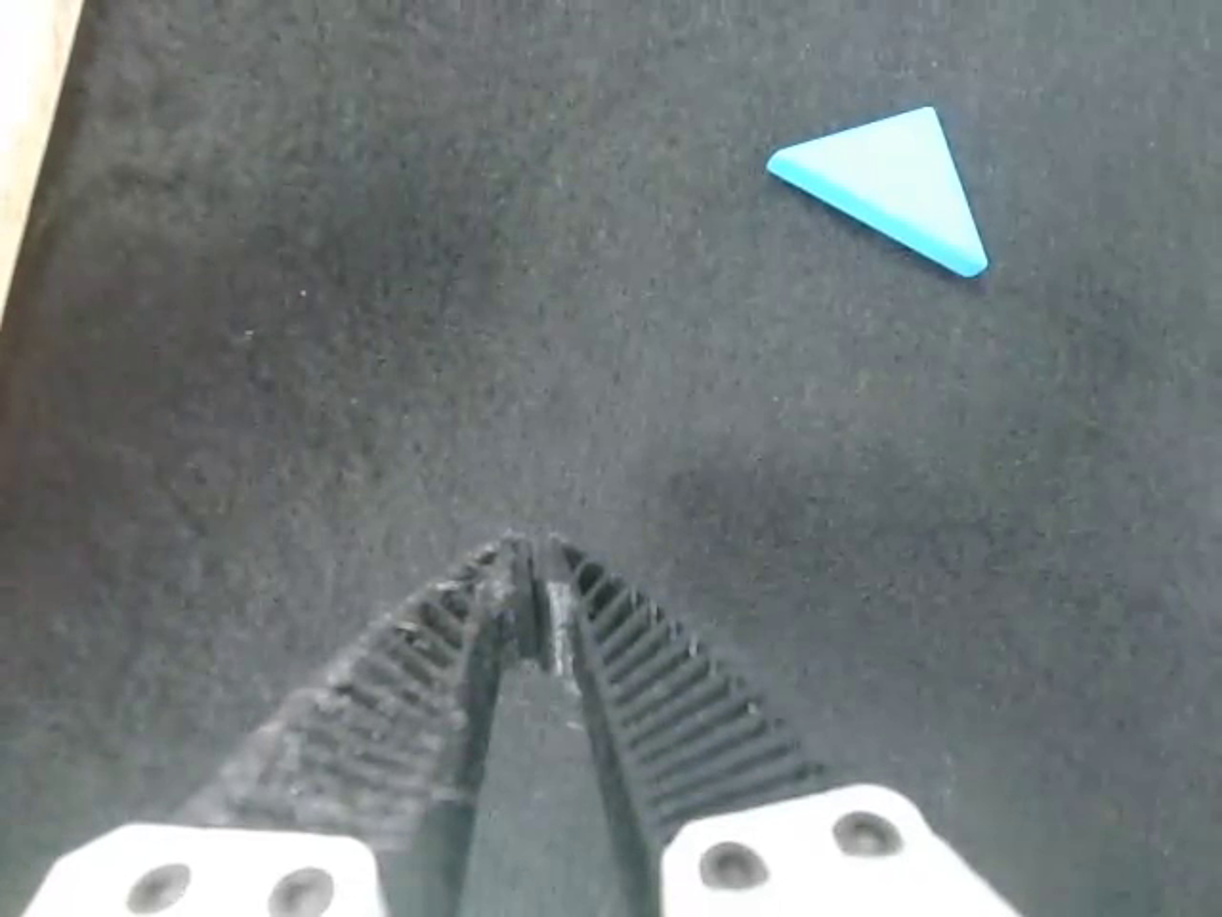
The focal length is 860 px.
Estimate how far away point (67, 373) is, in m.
0.166
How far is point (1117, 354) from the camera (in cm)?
18.9
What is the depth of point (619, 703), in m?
0.097
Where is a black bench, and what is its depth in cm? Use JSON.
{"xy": [287, 287], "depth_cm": 17.1}
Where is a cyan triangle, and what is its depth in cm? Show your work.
Location: (890, 180)
Edge pixels: (871, 226), (934, 109)
Size in the image = sqrt((934 - 871)**2 + (226 - 109)**2) = 133 px
Physical size ~ 2.6 cm
Distance from the camera = focal length * physical size / size in the image = 860 * 2.6 / 133 = 16.8 cm
